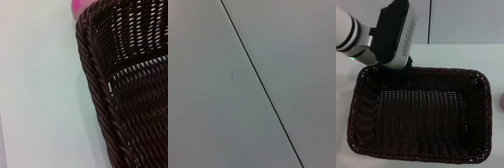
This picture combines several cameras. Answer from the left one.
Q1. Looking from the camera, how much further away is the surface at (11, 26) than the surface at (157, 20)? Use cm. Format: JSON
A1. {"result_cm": 16}

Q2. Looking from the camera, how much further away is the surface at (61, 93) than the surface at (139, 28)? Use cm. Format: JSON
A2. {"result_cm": 7}

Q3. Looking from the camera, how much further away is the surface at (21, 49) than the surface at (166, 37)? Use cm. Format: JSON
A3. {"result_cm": 9}

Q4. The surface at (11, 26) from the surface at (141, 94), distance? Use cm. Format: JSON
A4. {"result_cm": 32}

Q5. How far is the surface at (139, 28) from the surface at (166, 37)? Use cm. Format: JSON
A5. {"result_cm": 6}

